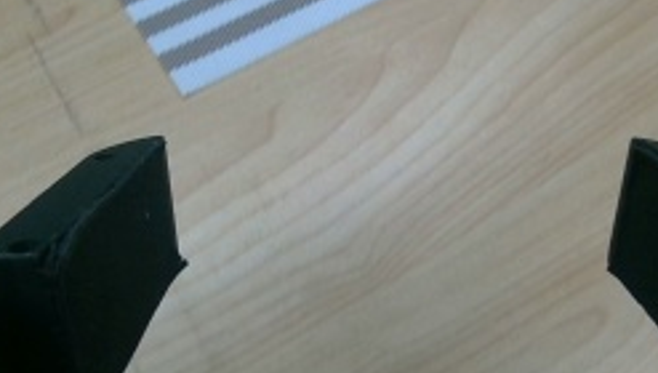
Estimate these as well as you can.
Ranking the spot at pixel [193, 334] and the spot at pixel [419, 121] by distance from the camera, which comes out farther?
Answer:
I think the spot at pixel [419, 121].
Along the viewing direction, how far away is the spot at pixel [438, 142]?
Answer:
I'd estimate 22.0 centimetres.
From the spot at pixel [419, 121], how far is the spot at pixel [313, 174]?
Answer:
My estimate is 4.7 centimetres.
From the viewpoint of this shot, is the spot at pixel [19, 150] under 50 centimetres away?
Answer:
Yes
